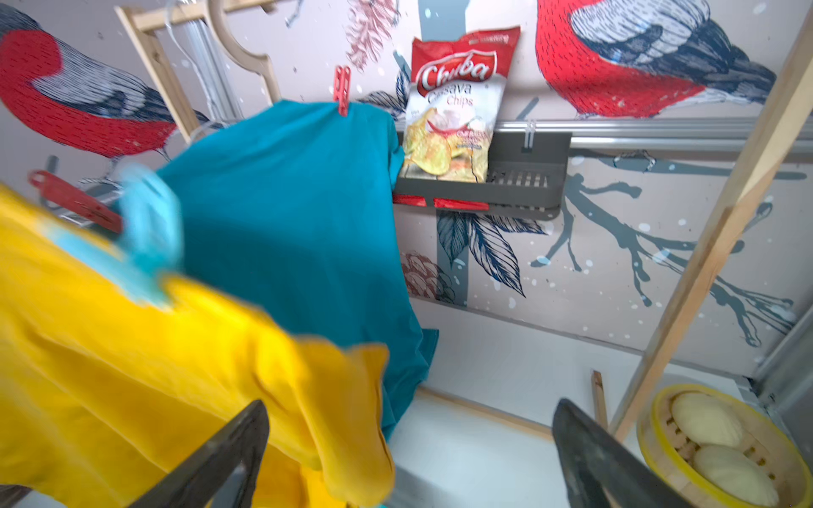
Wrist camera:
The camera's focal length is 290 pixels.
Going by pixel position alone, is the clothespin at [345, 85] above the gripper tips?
yes
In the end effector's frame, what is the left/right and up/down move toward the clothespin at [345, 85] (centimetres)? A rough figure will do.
9 centimeters left / 10 centimeters up
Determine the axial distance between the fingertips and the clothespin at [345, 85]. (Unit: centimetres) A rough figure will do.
37 centimeters
